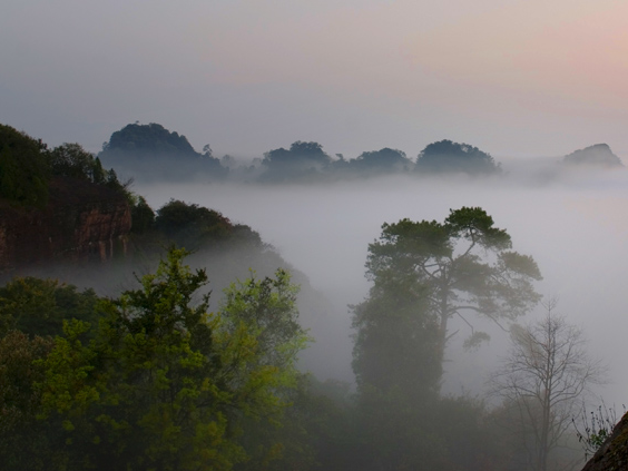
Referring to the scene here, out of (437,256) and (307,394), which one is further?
(437,256)

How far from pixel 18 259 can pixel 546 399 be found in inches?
1205

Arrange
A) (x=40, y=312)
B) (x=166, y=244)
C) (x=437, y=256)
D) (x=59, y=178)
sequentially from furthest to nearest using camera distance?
(x=166, y=244) → (x=59, y=178) → (x=437, y=256) → (x=40, y=312)

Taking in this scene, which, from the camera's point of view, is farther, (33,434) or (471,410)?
(471,410)

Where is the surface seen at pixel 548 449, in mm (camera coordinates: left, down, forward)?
(-11529, 10520, 21724)

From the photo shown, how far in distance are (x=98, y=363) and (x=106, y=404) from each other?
6.76ft

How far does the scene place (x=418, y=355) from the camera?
29454mm

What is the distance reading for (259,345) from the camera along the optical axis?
887 inches

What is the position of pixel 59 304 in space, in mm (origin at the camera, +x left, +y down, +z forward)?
(11263, 3097, 22140)

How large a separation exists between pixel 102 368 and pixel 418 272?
843 inches

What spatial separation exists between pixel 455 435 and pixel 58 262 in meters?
27.7

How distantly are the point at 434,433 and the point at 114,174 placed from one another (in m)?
34.5

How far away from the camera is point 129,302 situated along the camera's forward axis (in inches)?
533

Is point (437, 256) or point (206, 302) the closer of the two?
point (206, 302)

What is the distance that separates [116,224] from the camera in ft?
126

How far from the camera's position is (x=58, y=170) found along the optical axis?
3950 cm

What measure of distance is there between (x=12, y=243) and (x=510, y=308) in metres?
30.8

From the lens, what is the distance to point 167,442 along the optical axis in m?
13.8

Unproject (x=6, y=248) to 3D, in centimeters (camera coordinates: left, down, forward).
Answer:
(1741, 77, 2859)

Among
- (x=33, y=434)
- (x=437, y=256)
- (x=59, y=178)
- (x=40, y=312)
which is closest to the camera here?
(x=33, y=434)

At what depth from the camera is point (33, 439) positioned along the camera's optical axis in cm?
1325

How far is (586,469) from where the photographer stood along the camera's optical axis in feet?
11.4

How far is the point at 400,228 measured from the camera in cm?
3057
